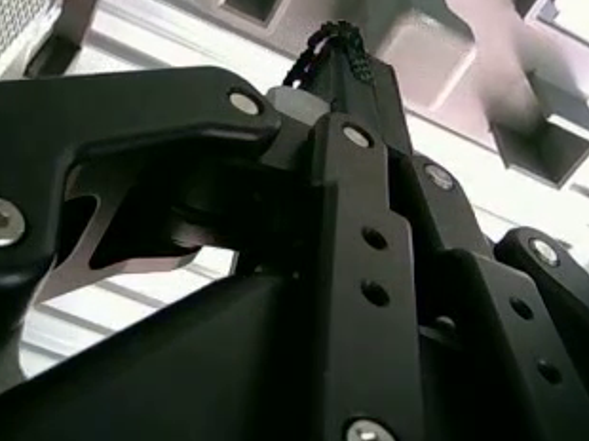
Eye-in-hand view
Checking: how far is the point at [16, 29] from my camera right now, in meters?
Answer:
0.272 m.
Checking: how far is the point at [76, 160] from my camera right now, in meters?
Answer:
0.091 m.
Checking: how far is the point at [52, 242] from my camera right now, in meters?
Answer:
0.078 m.
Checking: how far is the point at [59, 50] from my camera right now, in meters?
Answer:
0.352 m.
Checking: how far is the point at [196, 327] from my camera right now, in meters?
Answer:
0.082 m.
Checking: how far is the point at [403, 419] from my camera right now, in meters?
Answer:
0.074 m.
